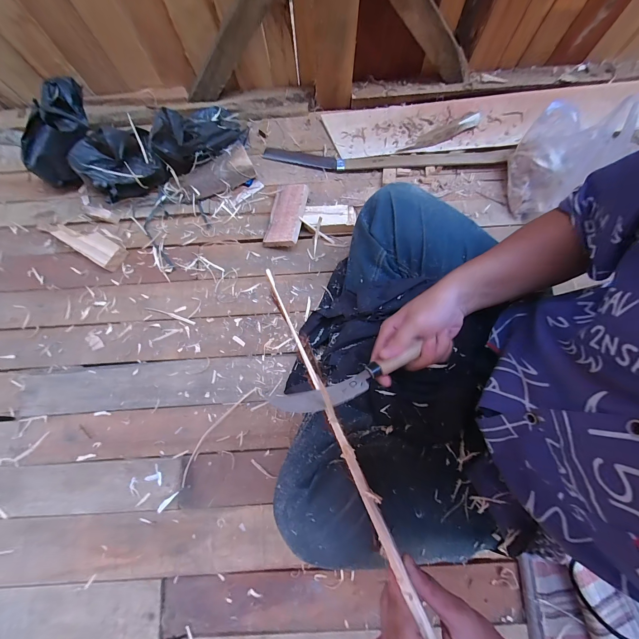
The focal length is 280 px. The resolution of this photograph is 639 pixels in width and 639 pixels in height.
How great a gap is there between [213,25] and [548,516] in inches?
39.14

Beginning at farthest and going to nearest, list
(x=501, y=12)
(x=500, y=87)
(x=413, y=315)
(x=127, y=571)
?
(x=500, y=87) > (x=501, y=12) > (x=127, y=571) > (x=413, y=315)

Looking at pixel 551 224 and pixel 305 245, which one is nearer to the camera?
pixel 551 224

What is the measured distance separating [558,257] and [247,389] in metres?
0.534

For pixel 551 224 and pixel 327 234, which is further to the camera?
pixel 327 234

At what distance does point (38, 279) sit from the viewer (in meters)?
0.650

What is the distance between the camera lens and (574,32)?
61.9 cm

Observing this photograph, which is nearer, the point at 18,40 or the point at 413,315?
the point at 413,315

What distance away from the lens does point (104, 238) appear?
633mm

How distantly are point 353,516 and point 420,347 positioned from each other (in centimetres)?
19.3

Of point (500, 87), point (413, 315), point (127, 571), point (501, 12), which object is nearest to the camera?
point (413, 315)

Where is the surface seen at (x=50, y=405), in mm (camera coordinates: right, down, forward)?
(-555, 177, 585)

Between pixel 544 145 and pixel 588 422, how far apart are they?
2.008 feet

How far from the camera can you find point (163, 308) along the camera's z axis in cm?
62.3

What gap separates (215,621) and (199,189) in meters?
0.856

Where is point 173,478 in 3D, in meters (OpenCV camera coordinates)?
(-0.278, 0.303, 0.541)

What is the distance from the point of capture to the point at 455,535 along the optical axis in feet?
1.106

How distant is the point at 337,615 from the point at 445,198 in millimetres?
854

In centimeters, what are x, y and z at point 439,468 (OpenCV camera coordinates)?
(14.5, 18.0, 34.3)

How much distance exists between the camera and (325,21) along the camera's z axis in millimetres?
541

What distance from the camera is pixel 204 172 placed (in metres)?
0.673

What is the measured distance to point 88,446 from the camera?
56.1cm

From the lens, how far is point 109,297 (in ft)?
2.075
